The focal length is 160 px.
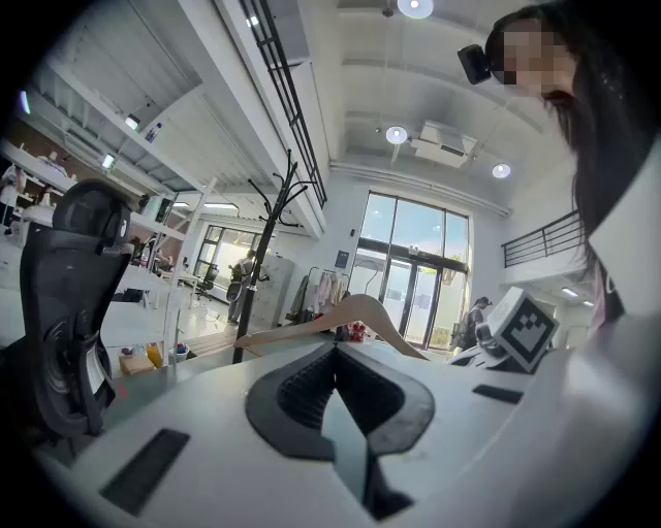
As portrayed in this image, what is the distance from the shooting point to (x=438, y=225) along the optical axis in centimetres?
423.5

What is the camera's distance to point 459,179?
375.4 cm

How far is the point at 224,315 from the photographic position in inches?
134.48

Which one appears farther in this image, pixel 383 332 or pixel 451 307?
pixel 451 307

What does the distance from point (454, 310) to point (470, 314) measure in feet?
8.180

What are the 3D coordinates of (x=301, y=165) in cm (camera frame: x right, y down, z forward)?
(-48.2, -154.6, 215.2)

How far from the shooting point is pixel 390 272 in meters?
4.185

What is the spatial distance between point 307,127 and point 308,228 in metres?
2.236

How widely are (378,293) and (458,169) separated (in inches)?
185.09

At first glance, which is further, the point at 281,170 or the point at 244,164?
the point at 244,164

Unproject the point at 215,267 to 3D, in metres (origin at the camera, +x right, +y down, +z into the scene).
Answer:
(-3.781, 0.084, 4.366)

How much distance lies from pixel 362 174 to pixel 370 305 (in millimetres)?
5038

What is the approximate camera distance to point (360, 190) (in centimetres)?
440.0

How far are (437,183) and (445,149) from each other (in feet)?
4.331

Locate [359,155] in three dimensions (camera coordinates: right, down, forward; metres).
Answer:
(0.873, -3.476, 4.286)

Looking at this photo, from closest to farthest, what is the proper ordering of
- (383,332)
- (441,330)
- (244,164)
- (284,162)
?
(383,332) < (284,162) < (244,164) < (441,330)

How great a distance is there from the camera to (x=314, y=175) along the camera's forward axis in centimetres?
338.7

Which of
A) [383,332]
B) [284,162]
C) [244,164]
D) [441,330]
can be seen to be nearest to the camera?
[383,332]

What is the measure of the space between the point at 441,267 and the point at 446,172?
3.030 metres

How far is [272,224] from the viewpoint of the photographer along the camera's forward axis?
0.779 m

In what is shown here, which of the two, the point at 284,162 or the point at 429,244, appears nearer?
the point at 284,162

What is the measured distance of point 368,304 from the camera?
0.244 meters

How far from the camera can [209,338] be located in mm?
1908
